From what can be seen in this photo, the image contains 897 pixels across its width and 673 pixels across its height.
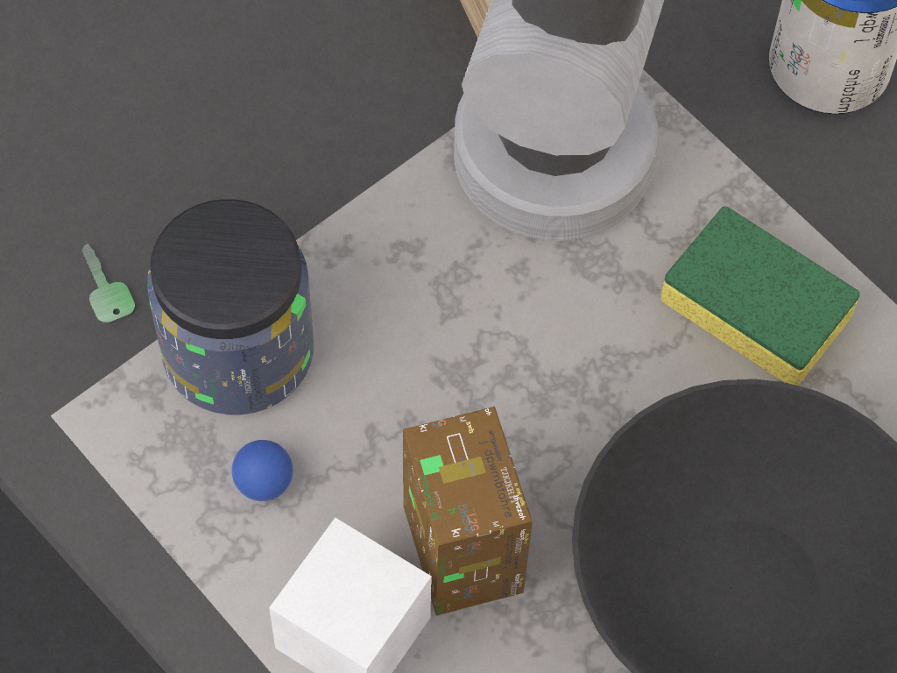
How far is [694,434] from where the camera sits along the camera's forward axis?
1186 mm

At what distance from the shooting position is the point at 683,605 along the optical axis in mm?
1174

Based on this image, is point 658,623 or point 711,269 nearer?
point 658,623

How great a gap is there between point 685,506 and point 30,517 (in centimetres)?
35.8

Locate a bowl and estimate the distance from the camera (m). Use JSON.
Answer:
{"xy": [743, 534], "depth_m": 1.194}

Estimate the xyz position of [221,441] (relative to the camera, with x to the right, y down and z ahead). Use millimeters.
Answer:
(-125, 58, 1219)

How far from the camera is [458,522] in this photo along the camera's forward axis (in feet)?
3.582

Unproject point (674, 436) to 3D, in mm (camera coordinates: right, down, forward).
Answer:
(121, 54, 1182)

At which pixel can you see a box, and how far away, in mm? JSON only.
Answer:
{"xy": [466, 510], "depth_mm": 1095}

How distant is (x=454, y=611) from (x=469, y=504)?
0.100 meters

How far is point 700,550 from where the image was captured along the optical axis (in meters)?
1.189

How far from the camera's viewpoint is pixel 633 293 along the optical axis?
126.7 cm

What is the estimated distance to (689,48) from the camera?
1348 millimetres

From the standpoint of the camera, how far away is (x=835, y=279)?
4.070 feet

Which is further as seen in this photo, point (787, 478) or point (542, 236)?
point (542, 236)

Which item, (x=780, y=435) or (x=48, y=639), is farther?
(x=48, y=639)

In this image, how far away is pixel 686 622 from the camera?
3.837ft

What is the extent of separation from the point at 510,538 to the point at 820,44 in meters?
0.363

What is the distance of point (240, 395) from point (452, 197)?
188 mm
